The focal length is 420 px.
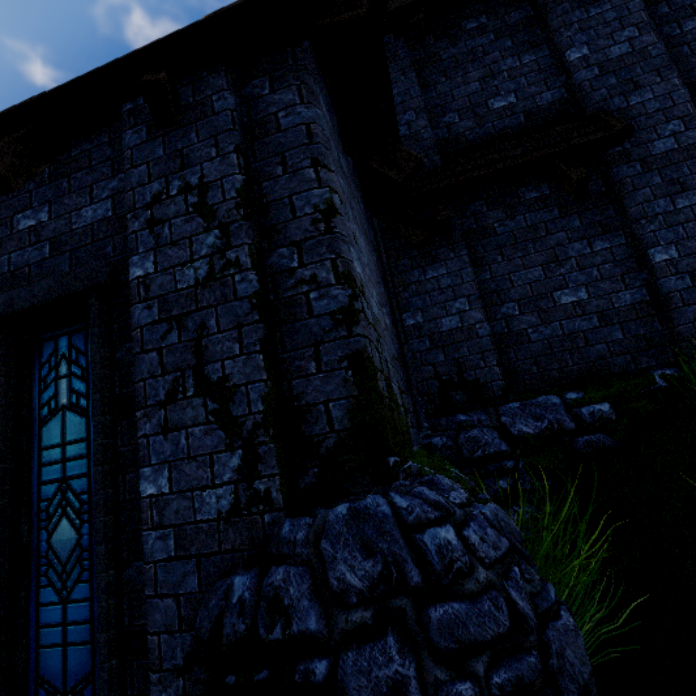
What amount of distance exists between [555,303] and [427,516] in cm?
411

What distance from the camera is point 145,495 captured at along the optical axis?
2550 millimetres

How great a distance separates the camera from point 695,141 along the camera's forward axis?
5.11 m

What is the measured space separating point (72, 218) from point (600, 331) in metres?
5.68

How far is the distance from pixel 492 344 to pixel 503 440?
3.98 ft

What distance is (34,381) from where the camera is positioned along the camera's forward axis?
3.34 metres

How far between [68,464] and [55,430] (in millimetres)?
309

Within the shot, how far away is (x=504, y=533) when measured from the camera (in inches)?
89.3

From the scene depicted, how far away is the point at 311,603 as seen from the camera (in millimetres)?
1982

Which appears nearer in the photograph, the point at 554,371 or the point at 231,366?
the point at 231,366

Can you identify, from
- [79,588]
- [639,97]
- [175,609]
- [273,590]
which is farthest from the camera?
[639,97]

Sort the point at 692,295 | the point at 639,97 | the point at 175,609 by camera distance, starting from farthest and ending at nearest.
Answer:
the point at 639,97
the point at 692,295
the point at 175,609

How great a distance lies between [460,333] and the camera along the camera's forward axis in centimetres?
529

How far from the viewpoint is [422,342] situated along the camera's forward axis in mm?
5369

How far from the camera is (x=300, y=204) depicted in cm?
293

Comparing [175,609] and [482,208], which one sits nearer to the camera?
[175,609]

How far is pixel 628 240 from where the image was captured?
5258 millimetres

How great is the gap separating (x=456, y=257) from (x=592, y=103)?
8.57ft

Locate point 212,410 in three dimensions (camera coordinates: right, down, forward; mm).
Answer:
(-846, 387, 2558)

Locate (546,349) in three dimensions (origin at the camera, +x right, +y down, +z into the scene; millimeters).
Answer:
(2403, 10, 5226)

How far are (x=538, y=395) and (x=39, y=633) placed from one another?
5.06m

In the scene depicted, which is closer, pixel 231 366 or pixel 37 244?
pixel 231 366

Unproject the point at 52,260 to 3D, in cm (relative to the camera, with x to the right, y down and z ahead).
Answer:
(-251, -75, 341)
